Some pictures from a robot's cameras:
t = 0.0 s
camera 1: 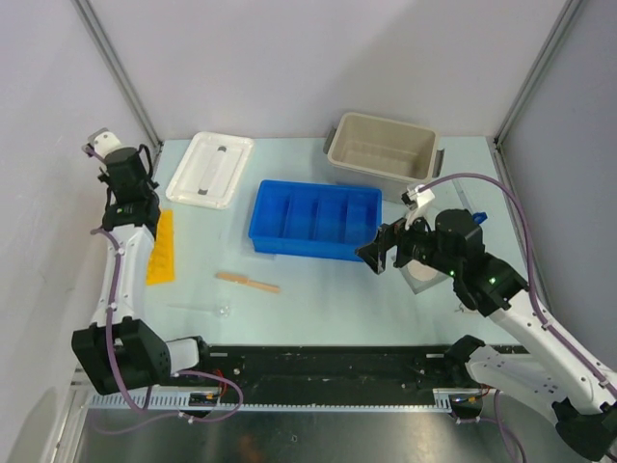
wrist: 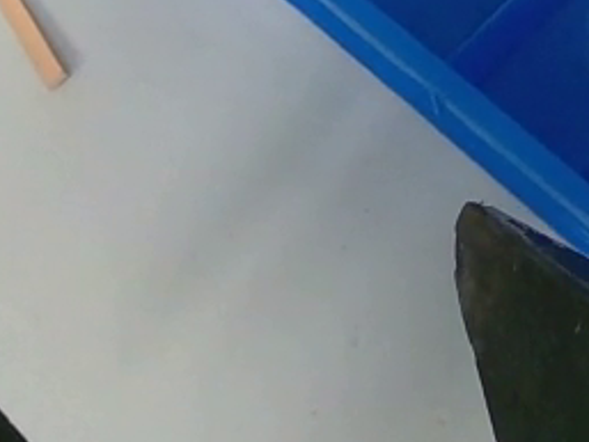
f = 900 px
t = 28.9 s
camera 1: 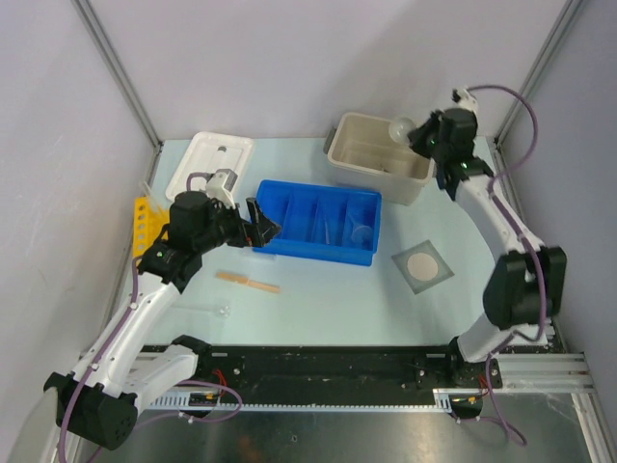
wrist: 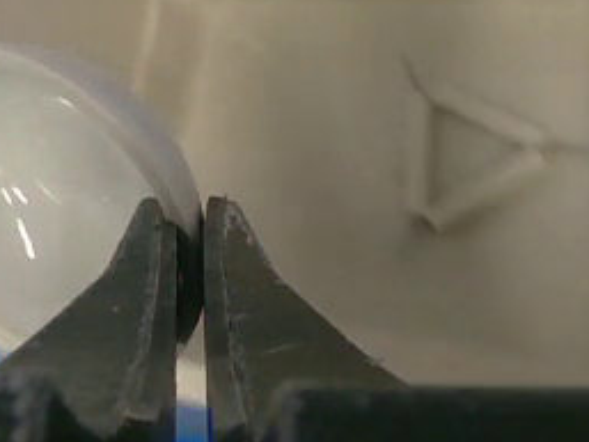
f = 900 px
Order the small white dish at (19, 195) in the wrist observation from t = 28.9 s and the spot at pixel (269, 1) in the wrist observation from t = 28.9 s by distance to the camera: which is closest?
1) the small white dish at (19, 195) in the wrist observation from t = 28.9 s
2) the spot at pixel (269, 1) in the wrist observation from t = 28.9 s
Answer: 1
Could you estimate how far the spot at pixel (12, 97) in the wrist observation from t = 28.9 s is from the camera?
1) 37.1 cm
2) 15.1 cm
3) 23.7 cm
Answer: 2
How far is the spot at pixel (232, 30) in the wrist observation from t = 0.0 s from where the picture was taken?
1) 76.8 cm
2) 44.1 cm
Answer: 2
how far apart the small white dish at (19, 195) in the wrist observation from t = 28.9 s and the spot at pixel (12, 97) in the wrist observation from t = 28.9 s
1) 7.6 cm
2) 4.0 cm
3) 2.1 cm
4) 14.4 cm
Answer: 3
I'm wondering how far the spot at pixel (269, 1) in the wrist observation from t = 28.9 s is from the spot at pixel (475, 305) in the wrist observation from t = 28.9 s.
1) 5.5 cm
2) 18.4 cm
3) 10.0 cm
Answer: 2
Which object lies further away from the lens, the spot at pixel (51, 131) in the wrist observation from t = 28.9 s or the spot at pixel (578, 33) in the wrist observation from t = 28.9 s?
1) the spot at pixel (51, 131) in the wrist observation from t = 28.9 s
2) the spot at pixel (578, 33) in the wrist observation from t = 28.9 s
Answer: 2
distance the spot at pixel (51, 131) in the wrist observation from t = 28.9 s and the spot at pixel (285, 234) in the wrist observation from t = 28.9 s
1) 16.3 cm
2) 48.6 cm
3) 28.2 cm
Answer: 3
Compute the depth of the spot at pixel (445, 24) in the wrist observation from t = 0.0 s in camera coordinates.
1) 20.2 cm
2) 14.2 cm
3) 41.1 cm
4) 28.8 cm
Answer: 3
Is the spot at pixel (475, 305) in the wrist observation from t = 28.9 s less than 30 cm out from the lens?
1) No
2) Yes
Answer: 1
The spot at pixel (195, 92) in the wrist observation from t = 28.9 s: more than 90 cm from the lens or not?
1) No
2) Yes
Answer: 1
